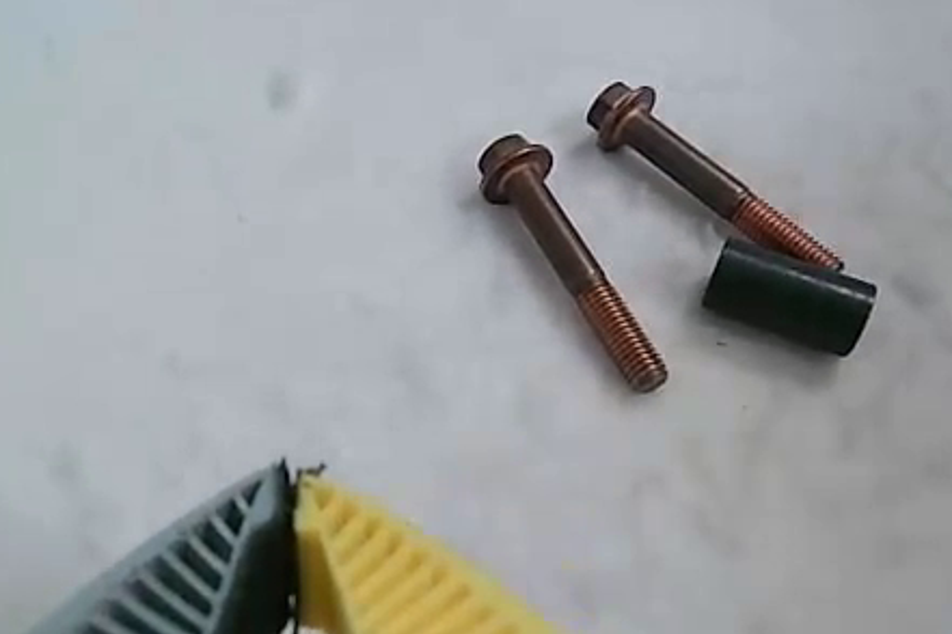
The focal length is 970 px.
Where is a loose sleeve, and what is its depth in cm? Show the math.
Location: (786, 300)
Opposite edges: (776, 336), (800, 264)
Apparent span = √((800 - 776)² + (336 - 264)²) = 76 px
Real span ≈ 1.7 cm
Depth = focal length × real span / apparent span = 970 × 1.7 / 76 = 21.7 cm
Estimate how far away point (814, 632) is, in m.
0.19
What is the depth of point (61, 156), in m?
0.28
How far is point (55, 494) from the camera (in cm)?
22.2
